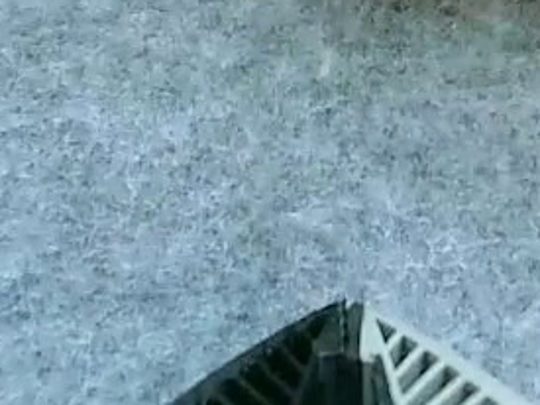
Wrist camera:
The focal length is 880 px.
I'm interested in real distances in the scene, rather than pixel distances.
the spot at [328, 335] distance from the spot at [55, 59] = 7.0 cm
depth of the spot at [529, 97] = 14.2 cm
the spot at [103, 229] camera depth = 15.0 cm
the spot at [354, 152]/the spot at [328, 335] farther from lens = the spot at [354, 152]
range the spot at [429, 297] to the spot at [529, 97] = 3.7 cm
the spot at [489, 8] depth value = 14.6 cm
